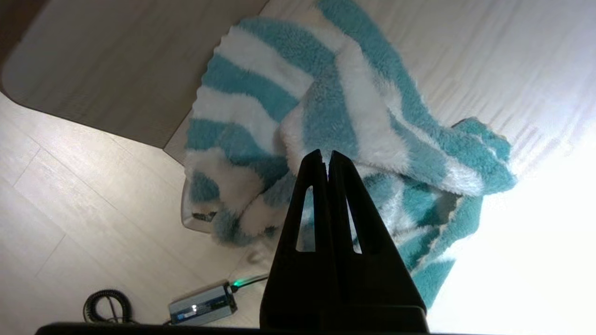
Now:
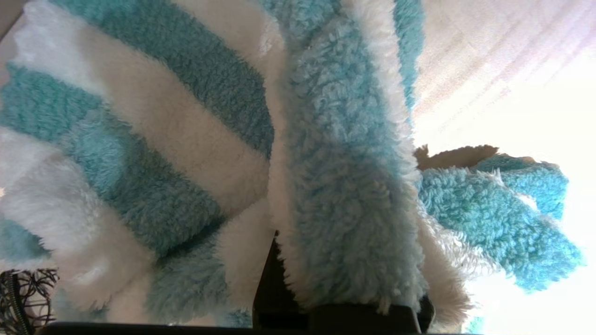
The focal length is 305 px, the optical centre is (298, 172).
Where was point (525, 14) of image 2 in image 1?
[455, 43]
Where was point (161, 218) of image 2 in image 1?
[265, 167]
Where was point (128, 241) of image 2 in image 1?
[250, 178]
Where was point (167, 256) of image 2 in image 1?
[269, 184]
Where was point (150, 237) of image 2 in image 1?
[261, 175]
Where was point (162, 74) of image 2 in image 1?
[260, 107]
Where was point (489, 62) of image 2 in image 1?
[441, 71]
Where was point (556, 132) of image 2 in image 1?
[503, 102]
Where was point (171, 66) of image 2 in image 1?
[264, 102]
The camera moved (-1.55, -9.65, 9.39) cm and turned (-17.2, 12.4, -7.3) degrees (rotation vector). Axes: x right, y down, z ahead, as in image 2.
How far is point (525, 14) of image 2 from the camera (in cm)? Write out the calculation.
Match in image 1: (455, 43)
Lens distortion: small
Corrected for the turn = (455, 43) rotated by (17.2, -12.4, 7.3) degrees = (420, -44)
Shift in x = 420 - 525 = -105 px
Pixels from centre = 420 - 298 = 122 px
Depth = (focal length × move right - pixels from centre × move ahead) / shift = (305 × (-1.55) - 122 × 9.39) / (-105) = (-472.75 - 1145.58) / (-105) = -1618.33 / (-105) = 15.4 cm
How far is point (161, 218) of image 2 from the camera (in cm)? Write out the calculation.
Match in image 1: (265, 167)
Lens distortion: small
Corrected for the turn = (265, 167) rotated by (17.2, -12.4, 7.3) degrees = (199, 60)
Shift in y = 60 - 218 = -158 px
Pixels from centre = 60 - 172 = -112 px
Depth = (focal length × move down - pixels from centre × move ahead) / shift = (305 × (-9.65) - (-112) × 9.39) / (-158) = (-2943.25 - (-1051.68)) / (-158) = -1891.57 / (-158) = 12.0 cm
